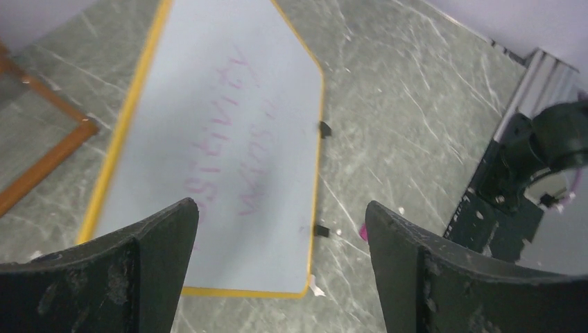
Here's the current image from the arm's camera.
Question: Tell me the distance between the spot at <116, 136> and the spot at <284, 200>. Give it in centimeters. Tell me briefly.
Answer: Around 20.1 cm, point to point.

Question: I need the actual distance from the spot at <188, 220> to the spot at <107, 203>, not the on-screen one. Give it in centimeters. Answer in a sentence.
Answer: I get 7.9 cm.

Question: What distance separates the spot at <254, 167> from the camera in centimeters? Tell me briefly.
Answer: Around 30.9 cm.

